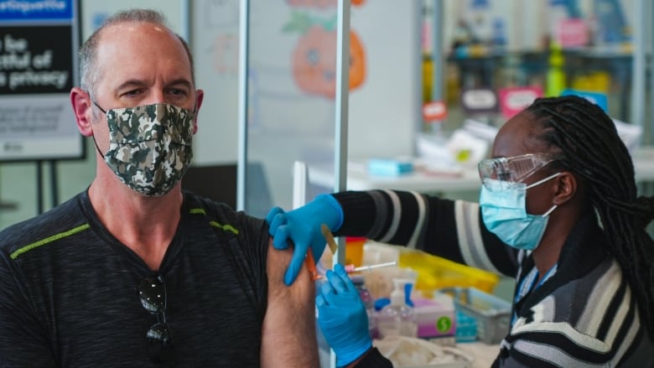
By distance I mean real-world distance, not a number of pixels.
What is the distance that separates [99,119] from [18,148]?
239 cm

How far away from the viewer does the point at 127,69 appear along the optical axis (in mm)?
1483

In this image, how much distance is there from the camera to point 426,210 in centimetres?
213

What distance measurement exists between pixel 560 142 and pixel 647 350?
1.49 feet

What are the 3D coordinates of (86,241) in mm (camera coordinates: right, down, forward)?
(-422, 100, 1488)

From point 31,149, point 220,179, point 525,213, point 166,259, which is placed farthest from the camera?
point 31,149

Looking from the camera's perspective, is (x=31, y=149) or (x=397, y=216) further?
(x=31, y=149)

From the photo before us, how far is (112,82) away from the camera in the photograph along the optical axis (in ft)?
4.89

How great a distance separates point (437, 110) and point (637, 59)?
4.78ft

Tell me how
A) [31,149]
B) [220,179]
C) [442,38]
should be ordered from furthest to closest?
1. [442,38]
2. [31,149]
3. [220,179]

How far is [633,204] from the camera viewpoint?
1752 millimetres

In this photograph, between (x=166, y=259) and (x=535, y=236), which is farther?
(x=535, y=236)

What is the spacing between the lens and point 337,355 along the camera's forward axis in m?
1.75

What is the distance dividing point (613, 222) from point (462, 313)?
842 millimetres

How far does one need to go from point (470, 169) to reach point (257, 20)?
5.63ft

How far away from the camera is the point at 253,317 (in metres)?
1.55

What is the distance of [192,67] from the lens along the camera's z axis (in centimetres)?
161

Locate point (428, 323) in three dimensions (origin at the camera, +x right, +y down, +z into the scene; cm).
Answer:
(28, 38, 232)

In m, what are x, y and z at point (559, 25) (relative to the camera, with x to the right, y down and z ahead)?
(1.88, -1.28, 6.86)

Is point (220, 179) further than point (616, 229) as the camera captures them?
Yes

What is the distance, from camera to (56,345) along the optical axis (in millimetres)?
1409

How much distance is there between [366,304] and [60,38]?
2.15 m

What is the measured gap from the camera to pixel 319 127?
2107 mm
